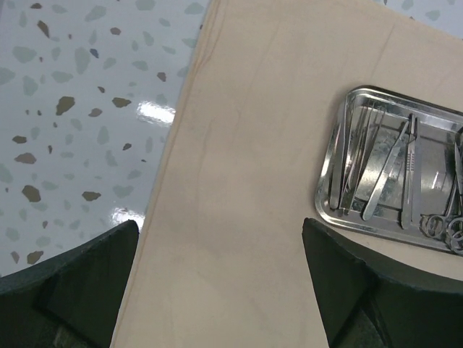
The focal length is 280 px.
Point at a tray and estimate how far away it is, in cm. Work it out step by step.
Position in the image: (441, 126)
Opposite edges: (380, 236), (412, 98)
Apparent size = sqrt((412 - 380)^2 + (236 - 98)^2) = 142 px
Physical size ≈ 16.6 cm
Depth = focal length * physical size / apparent size = 280 * 16.6 / 142 = 32.7 cm
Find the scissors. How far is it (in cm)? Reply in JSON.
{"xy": [438, 224], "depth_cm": 34.5}
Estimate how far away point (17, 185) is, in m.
0.300
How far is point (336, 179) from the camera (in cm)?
32.6
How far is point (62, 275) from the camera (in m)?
0.081
